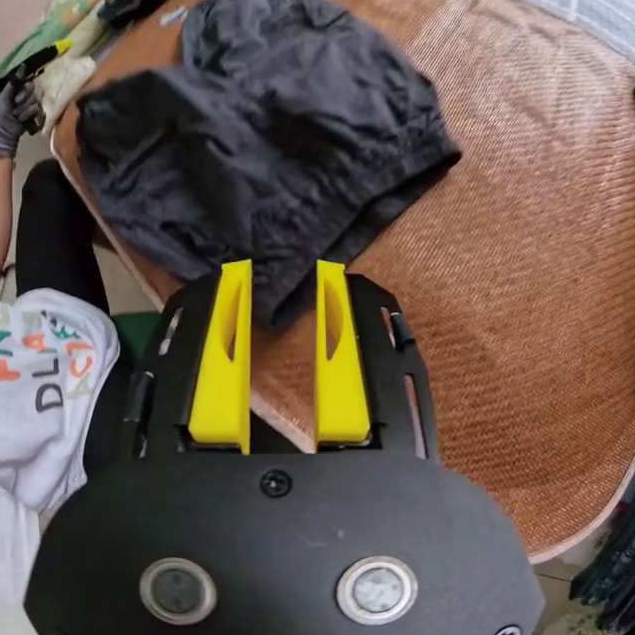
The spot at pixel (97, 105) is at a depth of 30.9 centimeters.
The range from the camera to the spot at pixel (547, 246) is 23.5 centimeters.
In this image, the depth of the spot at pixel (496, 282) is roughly 24.9 centimeters.
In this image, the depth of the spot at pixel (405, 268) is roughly 27.1 centimeters.
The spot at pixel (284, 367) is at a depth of 30.1 centimeters.
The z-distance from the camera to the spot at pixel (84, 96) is 30.5 centimeters.
